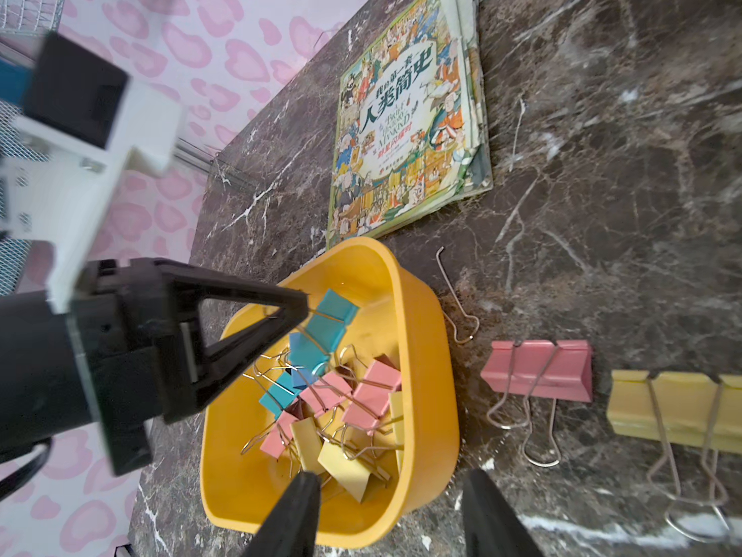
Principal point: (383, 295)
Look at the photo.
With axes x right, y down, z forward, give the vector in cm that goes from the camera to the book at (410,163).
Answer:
(2.2, -10.6, 29.0)
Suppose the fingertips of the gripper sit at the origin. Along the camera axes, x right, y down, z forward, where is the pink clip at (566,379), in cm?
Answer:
(8.5, -1.4, 6.6)
